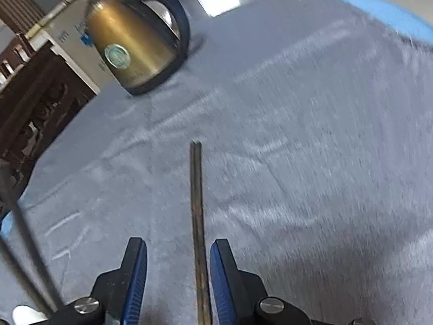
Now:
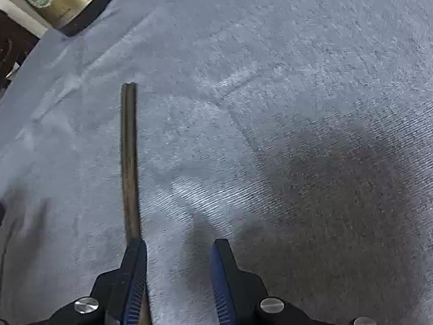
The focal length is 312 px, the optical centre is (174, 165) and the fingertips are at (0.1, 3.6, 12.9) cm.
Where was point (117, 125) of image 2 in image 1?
[186, 169]
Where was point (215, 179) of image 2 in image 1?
[256, 203]
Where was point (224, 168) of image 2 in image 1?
[262, 197]
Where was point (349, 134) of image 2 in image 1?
[337, 181]
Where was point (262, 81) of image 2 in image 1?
[289, 149]
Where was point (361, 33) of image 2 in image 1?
[351, 121]
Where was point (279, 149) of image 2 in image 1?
[297, 189]
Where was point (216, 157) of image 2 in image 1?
[257, 191]
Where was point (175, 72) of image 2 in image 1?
[230, 138]
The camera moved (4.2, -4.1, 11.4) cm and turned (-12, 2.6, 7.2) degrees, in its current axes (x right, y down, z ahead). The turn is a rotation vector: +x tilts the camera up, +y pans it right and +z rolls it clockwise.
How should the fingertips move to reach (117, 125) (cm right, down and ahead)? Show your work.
Same point in image 1: (186, 169)
Lens distortion: small
Without the rotation = (186, 169) rotated by (12, -2.6, -7.2) degrees = (168, 102)
Disparity in x = 168 - 117 = 51 px
Pixels from centre = 168 - 174 = -6 px
Depth = (focal length * move right - pixels from centre * move ahead) / disparity = (312 * 4.2 - (-6) * 11.4) / 51 = (1310.4 - (-68.4)) / 51 = 1378.8 / 51 = 27.0 cm
Right of the camera ≈ -5.1 cm
Down from the camera ≈ -3.5 cm
From the fingertips = (right, down, depth) - fingertips = (-5.1, -3.5, 27.0) - (0.1, 3.6, 12.9) = (-5.2, -7.1, 14.1) cm
Between the fingers? no
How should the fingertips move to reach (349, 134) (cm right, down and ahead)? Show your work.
Same point in image 1: (337, 181)
Lens distortion: too large to triangulate
Depth ≈ 13.9 cm
Right of the camera ≈ 8.8 cm
Down from the camera ≈ -1.5 cm
From the fingertips = (right, down, depth) - fingertips = (8.8, -1.5, 13.9) - (0.1, 3.6, 12.9) = (8.7, -5.1, 1.0) cm
Between the fingers? no
